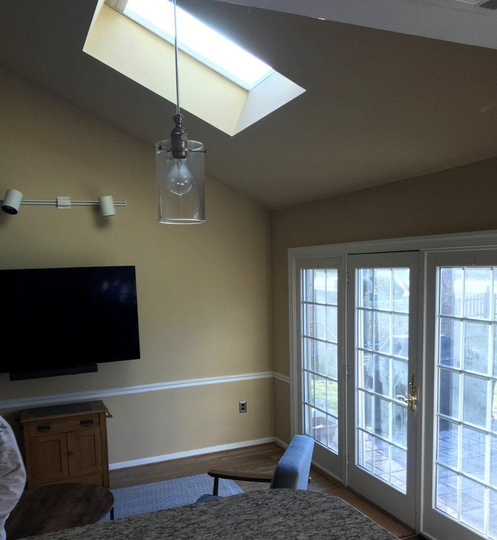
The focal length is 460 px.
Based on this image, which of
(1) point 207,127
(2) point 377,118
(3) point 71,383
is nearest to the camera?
(2) point 377,118

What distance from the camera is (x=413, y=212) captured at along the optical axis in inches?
119

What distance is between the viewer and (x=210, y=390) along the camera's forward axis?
14.7 ft

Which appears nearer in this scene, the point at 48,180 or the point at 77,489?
the point at 77,489

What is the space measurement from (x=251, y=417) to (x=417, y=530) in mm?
1978

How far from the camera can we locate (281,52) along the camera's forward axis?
7.23 feet

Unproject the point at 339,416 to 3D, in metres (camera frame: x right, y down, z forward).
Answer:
(0.75, 1.22, 3.85)

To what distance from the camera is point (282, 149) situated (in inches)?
129

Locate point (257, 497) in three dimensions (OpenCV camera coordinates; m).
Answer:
(0.03, 0.66, 1.34)

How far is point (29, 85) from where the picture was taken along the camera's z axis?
3.79 metres

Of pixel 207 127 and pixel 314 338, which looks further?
pixel 314 338

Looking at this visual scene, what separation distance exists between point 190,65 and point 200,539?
10.2ft

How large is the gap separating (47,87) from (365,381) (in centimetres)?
346

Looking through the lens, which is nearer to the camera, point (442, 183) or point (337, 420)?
point (442, 183)

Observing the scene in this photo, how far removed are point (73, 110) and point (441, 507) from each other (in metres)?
4.05

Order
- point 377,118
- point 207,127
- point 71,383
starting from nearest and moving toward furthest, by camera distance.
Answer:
point 377,118 → point 207,127 → point 71,383

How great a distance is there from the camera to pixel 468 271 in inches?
104

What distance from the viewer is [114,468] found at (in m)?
4.12

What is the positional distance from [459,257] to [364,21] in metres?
1.93

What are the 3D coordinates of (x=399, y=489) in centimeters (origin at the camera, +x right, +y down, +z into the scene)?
(105, 152, 321)

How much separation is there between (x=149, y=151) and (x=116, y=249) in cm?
93

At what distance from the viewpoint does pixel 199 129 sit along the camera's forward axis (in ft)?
11.2

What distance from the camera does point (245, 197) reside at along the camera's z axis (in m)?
4.59
